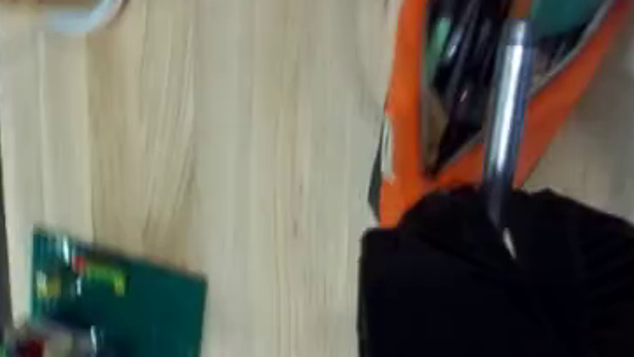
What's the depth of the silvery-grey pen at x=508, y=116 in this frame, in inches?
Answer:
~7.7 inches
If I'm looking through this camera, how far away is the spot at x=86, y=193, in inches?
Answer:
~20.4 inches
Give the depth of the spot at x=184, y=352 relative to the camera. [inches]
Answer:
~20.4 inches
